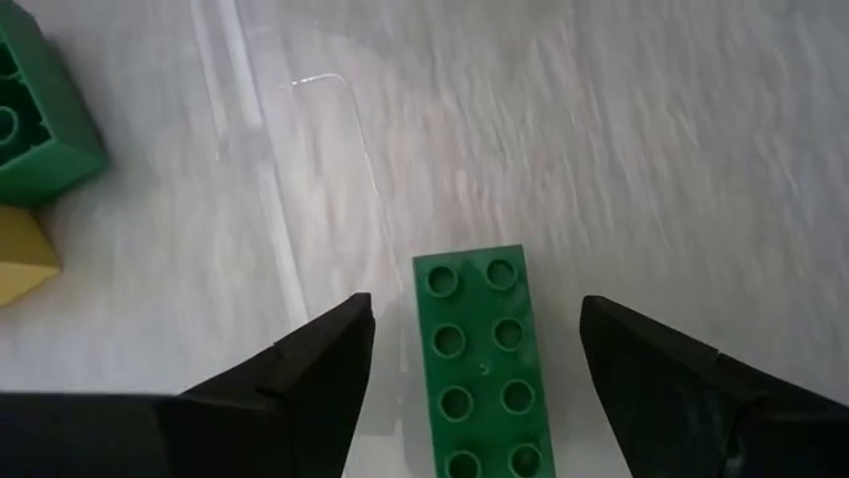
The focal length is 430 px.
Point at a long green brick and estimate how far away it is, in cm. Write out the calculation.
Pixel: (478, 365)
Endpoints: (424, 373), (539, 360)
Span in pixels = √((539 - 424)² + (373 - 360)²) = 116 px
Physical span ≈ 3.1 cm
Depth = focal length × physical span / span in pixels = 430 × 3.1 / 116 = 11.5 cm
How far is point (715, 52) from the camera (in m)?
0.150
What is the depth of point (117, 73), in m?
0.156
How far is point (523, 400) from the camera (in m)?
0.114
